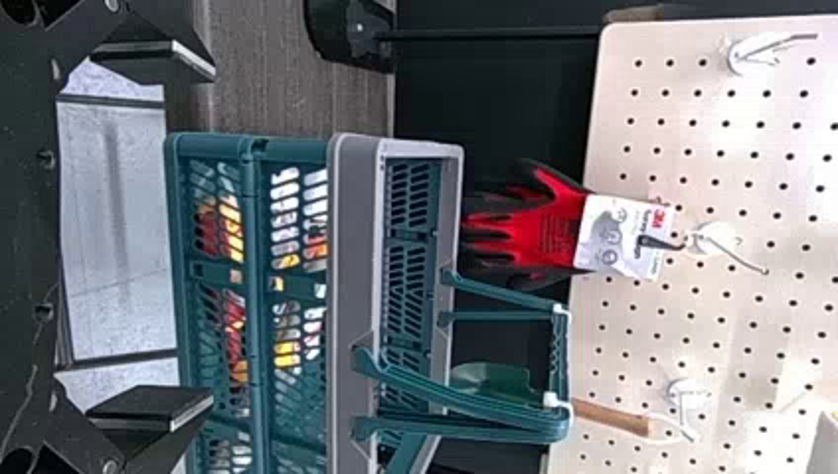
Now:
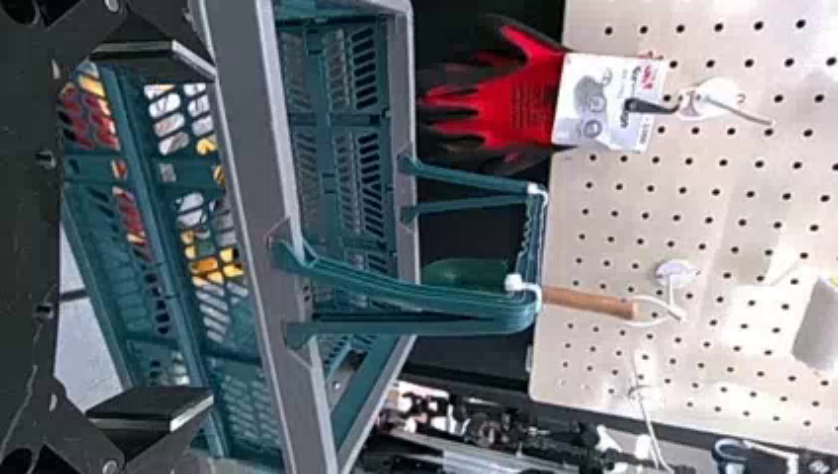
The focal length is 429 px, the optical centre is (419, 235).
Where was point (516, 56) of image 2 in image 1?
[545, 192]
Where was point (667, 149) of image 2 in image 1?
[675, 278]
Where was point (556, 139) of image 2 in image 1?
[577, 263]
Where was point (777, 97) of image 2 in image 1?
[769, 243]
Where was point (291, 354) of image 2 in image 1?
[354, 446]
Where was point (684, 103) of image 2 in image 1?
[689, 243]
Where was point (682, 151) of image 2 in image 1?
[689, 281]
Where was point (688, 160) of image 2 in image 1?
[695, 290]
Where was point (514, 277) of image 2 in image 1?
[550, 395]
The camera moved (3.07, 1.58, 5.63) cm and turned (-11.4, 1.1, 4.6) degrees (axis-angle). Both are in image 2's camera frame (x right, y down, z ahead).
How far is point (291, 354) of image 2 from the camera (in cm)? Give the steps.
In image 1: (354, 446)
Lens distortion: small
With the camera's turn undone = (354, 446) rotated by (11.4, -1.1, -4.6) degrees = (363, 353)
Shift in x = 363 − 291 = 72 px
Pixels from centre = 363 − 419 = -56 px
Depth = (focal length × move right − pixels from centre × move ahead) / shift = (429 × 3.07 − (-56) × 5.63) / 72 = (1317.03 − (-315.28)) / 72 = 1632.31 / 72 = 22.7 cm
